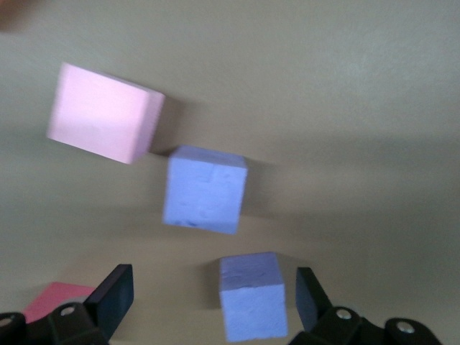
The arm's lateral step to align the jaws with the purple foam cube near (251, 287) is twenty-eight millimetres to the right.
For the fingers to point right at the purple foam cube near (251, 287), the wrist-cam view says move down.
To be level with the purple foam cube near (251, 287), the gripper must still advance eighty-four millimetres.
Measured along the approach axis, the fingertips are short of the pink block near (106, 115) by fifty-six millimetres.
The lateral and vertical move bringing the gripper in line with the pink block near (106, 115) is eighty-six millimetres to the left and one hundred four millimetres up.
